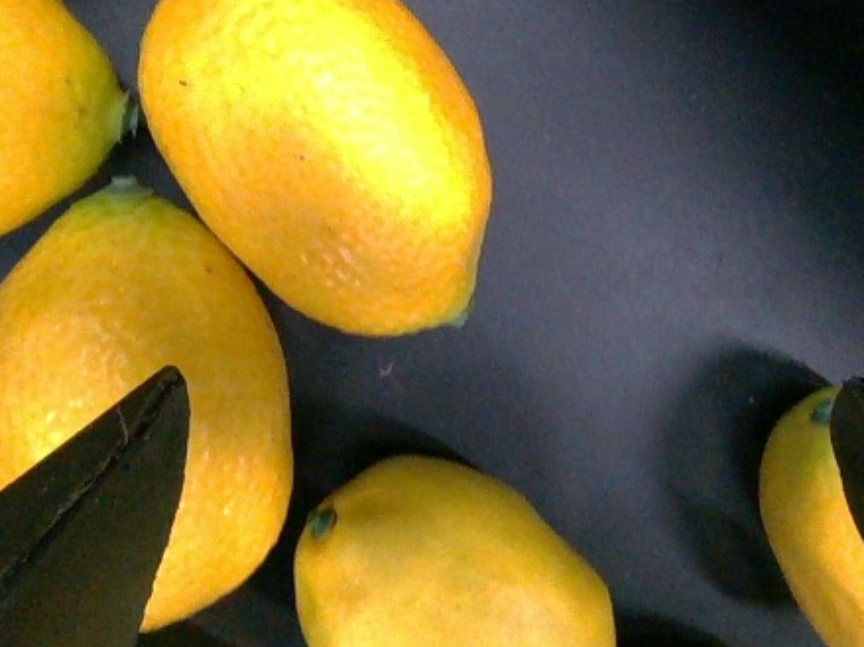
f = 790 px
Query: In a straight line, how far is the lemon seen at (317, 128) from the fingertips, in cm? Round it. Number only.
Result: 5
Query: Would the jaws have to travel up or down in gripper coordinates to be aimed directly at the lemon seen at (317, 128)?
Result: up
